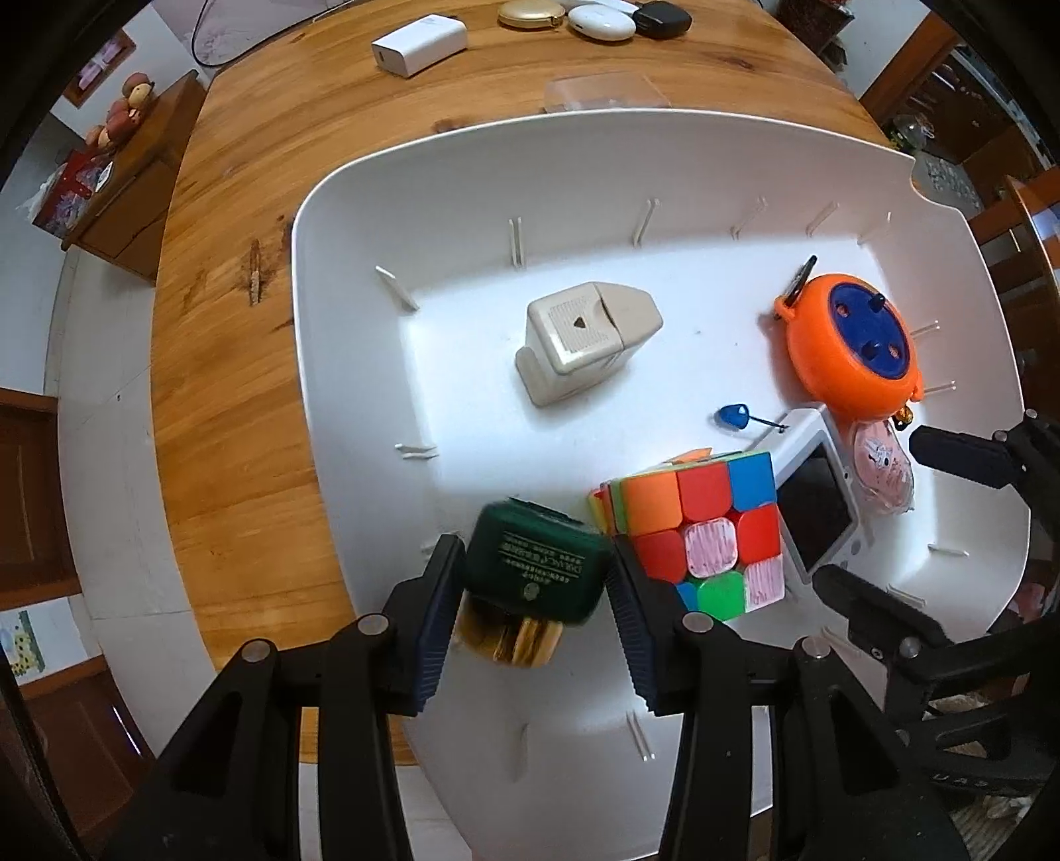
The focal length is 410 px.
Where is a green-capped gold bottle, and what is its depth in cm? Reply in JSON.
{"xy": [530, 569], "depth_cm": 9.3}
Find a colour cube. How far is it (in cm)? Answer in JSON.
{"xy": [703, 530], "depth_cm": 11.6}
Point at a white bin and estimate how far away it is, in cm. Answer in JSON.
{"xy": [345, 371], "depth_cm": 11.0}
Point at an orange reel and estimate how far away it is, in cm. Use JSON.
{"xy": [852, 344], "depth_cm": 13.6}
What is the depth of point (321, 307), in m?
0.101
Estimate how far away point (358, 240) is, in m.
0.118
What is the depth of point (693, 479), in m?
0.118
